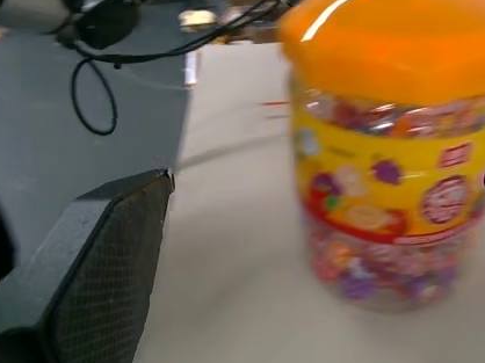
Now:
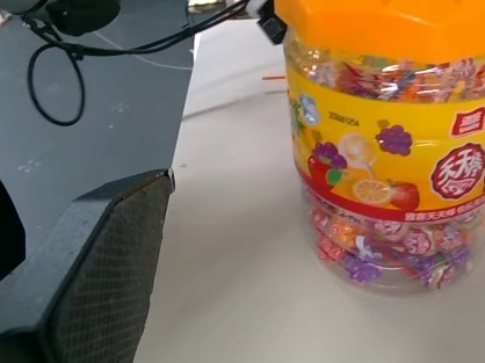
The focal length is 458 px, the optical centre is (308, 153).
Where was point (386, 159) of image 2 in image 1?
[380, 188]
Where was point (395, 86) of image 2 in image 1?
[387, 123]
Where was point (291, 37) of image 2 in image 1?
[293, 75]
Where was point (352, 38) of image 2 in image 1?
[349, 82]
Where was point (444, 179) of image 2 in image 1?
[433, 206]
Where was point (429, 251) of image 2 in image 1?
[420, 271]
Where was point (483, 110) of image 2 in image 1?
[467, 145]
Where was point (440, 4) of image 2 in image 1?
[427, 53]
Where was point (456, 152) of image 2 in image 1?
[443, 182]
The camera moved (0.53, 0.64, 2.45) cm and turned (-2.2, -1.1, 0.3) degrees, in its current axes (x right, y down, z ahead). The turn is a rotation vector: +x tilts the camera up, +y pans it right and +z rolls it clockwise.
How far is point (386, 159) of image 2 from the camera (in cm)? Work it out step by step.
Same point in image 1: (380, 188)
Lens distortion: small
Without the rotation = (380, 188) rotated by (2.2, 1.1, -0.3) degrees = (389, 170)
Parallax in y = 170 − 159 = 11 px
Pixels from centre = 170 − 153 = 17 px
Depth = (focal length × move down − pixels from centre × move ahead) / parallax = (458 × 0.64 − 17 × 2.45) / 11 = (293.12 − 41.65) / 11 = 251.47 / 11 = 22.9 cm
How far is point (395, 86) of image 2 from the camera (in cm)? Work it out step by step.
Same point in image 1: (387, 123)
Lens distortion: small
Without the rotation = (387, 123) rotated by (2.2, 1.1, -0.3) degrees = (396, 105)
Parallax in y = 105 − 86 = 19 px
Pixels from centre = 105 − 153 = -48 px
Depth = (focal length × move down − pixels from centre × move ahead) / parallax = (458 × 0.64 − (-48) × 2.45) / 19 = (293.12 − (-117.6)) / 19 = 410.72 / 19 = 21.6 cm
